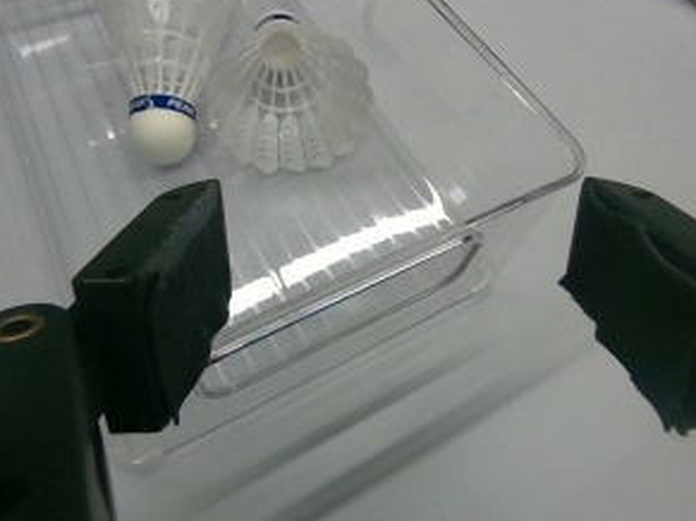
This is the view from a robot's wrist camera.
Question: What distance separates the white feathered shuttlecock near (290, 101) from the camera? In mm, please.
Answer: Roughly 238 millimetres.

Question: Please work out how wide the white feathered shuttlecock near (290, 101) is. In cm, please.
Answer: Roughly 6.6 centimetres.

